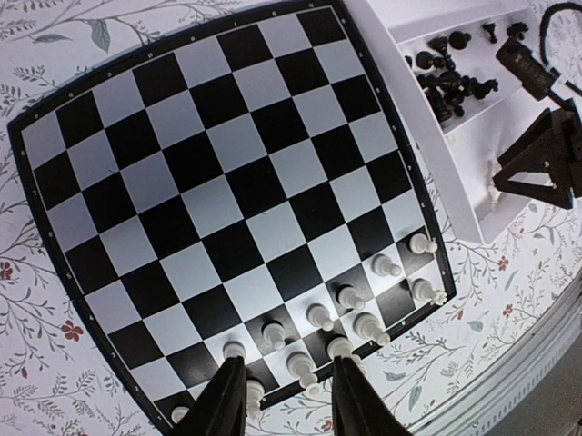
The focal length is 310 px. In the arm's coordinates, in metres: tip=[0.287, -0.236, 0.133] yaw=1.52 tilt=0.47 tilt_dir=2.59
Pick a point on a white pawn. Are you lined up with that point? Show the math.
White pawn: pixel (366, 324)
Where the gripper would land: (250, 285)
Offset right in the picture ~ 0.084 m
Offset up in the picture ~ -0.035 m
Picture right, in the arm's axes = (cos(yaw), sin(yaw)) = (cos(1.52), sin(1.52)) = (0.051, 0.999)
Picture up, in the arm's axes = (-sin(yaw), cos(yaw)) = (-0.999, 0.051)
Move = offset right * picture right + offset up * picture up = 0.084 * (0.051, 0.999) + (-0.035) * (-0.999, 0.051) = (0.039, 0.082) m
Target = tip + move = (0.287, -0.236) + (0.039, 0.082) = (0.326, -0.154) m
Length of the move = sqrt(0.039**2 + 0.082**2) = 0.091 m
Lined up (within 0.02 m)? 0.091 >= 0.02, so no
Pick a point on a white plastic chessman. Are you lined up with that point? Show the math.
White plastic chessman: pixel (318, 313)
Where the gripper would land: (250, 285)
Offset right in the picture ~ 0.046 m
Offset up in the picture ~ -0.022 m
Picture right, in the arm's axes = (cos(yaw), sin(yaw)) = (cos(1.52), sin(1.52)) = (0.051, 0.999)
Picture up, in the arm's axes = (-sin(yaw), cos(yaw)) = (-0.999, 0.051)
Move = offset right * picture right + offset up * picture up = 0.046 * (0.051, 0.999) + (-0.022) * (-0.999, 0.051) = (0.024, 0.045) m
Target = tip + move = (0.287, -0.236) + (0.024, 0.045) = (0.311, -0.191) m
Length of the move = sqrt(0.024**2 + 0.045**2) = 0.051 m
Lined up (within 0.02 m)? 0.051 >= 0.02, so no
